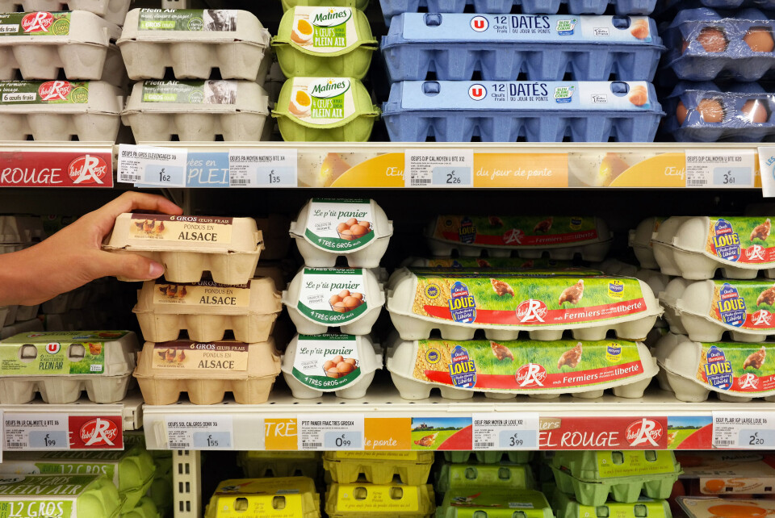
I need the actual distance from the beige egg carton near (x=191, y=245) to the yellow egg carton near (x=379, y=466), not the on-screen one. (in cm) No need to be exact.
Around 35 cm
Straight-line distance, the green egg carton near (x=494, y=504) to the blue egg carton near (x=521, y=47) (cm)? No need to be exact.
Around 52 cm
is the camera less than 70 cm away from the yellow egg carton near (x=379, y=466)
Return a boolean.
False
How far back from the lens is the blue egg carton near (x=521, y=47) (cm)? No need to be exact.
Around 80 cm
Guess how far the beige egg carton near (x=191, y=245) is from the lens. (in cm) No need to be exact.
Around 74 cm
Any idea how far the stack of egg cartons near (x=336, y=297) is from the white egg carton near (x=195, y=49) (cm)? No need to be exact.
Around 31 cm
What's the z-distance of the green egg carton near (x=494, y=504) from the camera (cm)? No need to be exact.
Around 85 cm
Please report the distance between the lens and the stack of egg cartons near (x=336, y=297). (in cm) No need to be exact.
Around 79 cm
